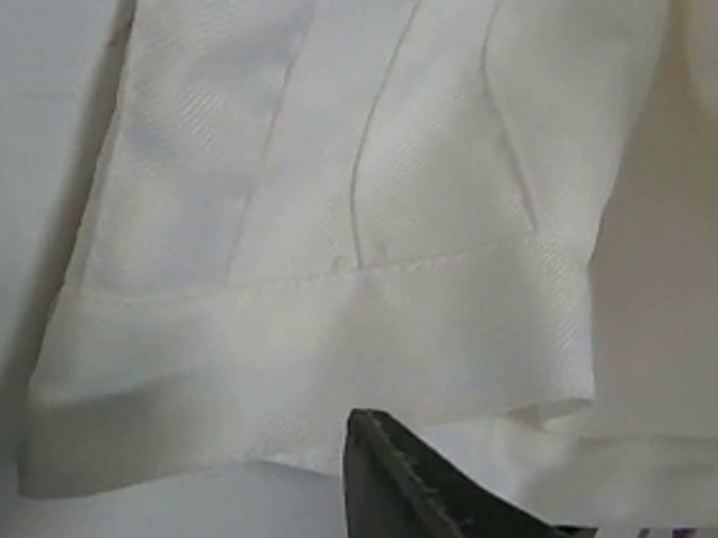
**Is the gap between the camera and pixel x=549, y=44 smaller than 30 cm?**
yes

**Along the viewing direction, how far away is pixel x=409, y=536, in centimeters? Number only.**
9.9

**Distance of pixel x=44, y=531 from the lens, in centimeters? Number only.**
16.9

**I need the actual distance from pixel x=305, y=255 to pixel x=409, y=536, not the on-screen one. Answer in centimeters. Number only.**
9.7

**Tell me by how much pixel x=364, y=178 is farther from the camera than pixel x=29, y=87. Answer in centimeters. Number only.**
7.0

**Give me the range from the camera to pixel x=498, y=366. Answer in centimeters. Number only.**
19.4

